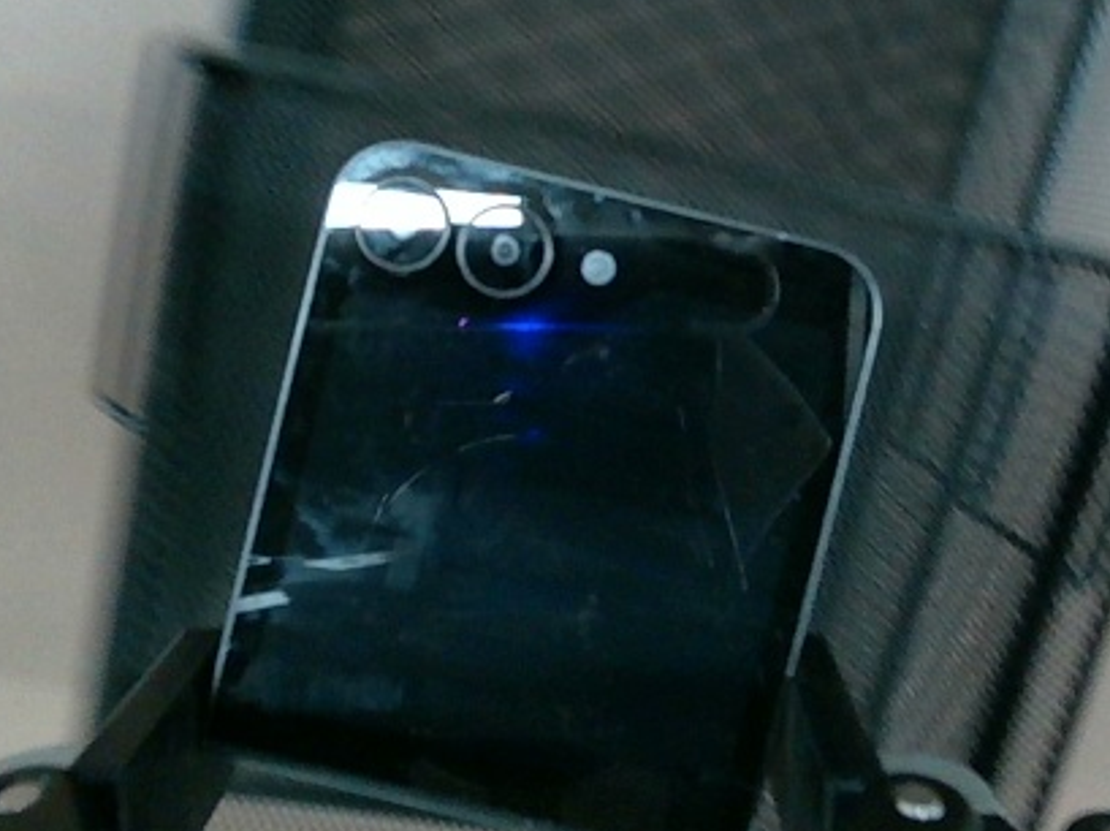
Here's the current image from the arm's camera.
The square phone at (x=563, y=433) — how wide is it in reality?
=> 74 millimetres.
